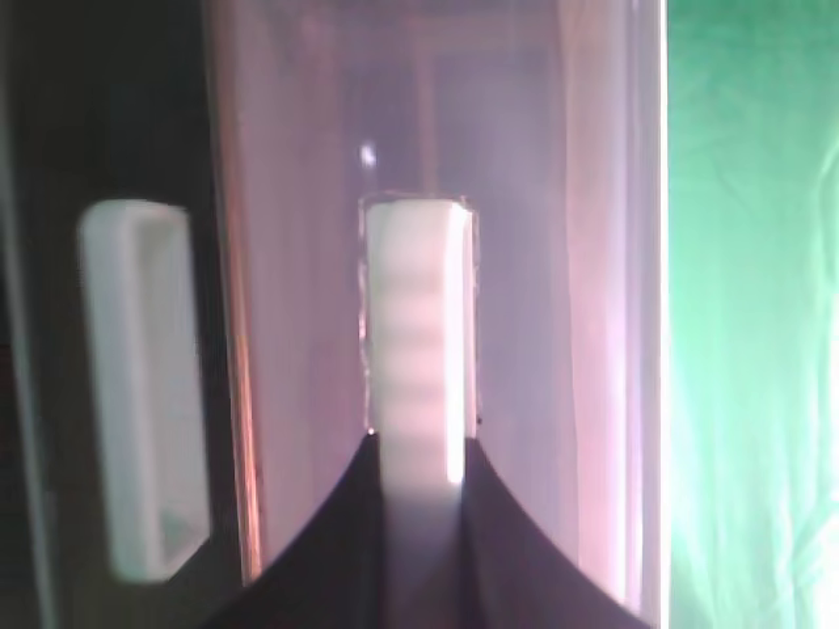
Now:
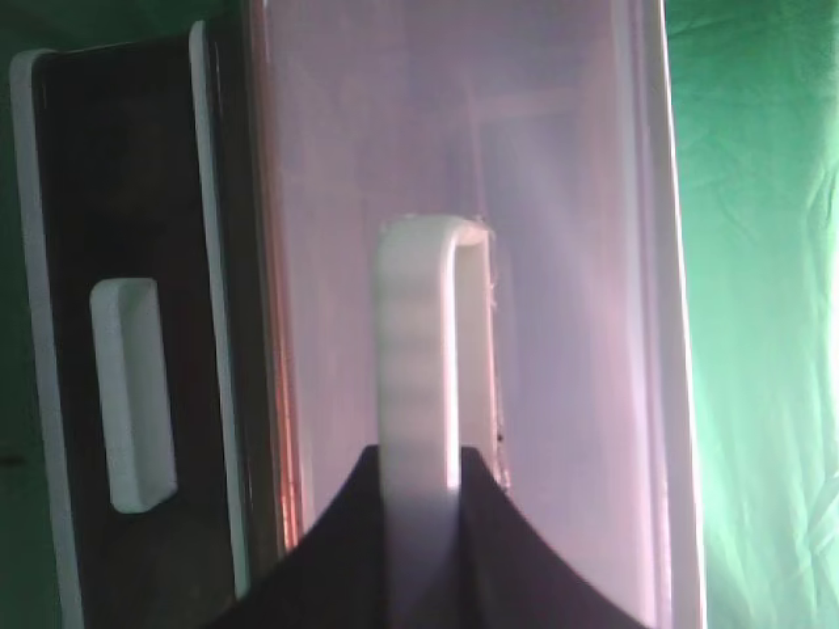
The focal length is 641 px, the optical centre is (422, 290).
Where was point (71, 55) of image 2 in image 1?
out of view
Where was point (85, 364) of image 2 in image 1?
out of view
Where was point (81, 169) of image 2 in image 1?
out of view
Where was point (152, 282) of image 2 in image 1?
out of view
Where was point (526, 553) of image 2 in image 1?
on the gripper
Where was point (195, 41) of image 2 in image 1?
out of view
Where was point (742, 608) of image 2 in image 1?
out of view
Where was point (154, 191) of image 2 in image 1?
out of view
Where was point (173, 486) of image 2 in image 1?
out of view
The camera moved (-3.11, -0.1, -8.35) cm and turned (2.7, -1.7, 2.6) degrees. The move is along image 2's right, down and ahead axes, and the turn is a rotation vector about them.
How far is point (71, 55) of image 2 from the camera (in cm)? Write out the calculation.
In image 1: out of view, so can't triangulate
Estimated depth ≈ 31.8 cm
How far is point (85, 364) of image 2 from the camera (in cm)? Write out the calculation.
In image 1: out of view, so can't triangulate
Estimated depth ≈ 30.7 cm
